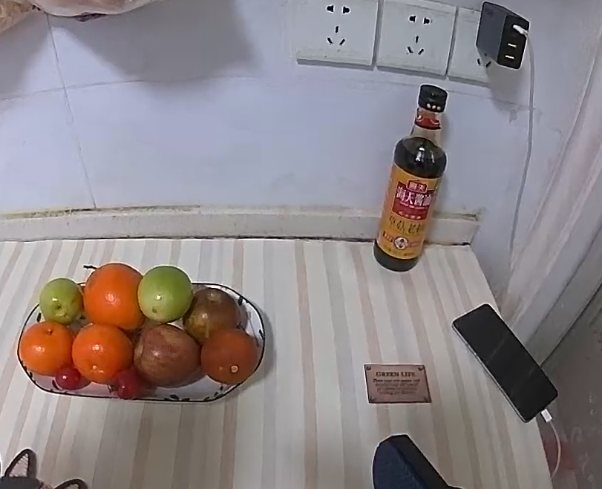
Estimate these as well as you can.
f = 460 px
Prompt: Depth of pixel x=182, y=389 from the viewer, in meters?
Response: 0.430 meters

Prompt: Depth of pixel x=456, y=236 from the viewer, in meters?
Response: 0.659 meters

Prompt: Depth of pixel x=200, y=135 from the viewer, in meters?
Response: 0.527 meters

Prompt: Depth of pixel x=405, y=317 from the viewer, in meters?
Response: 0.552 meters

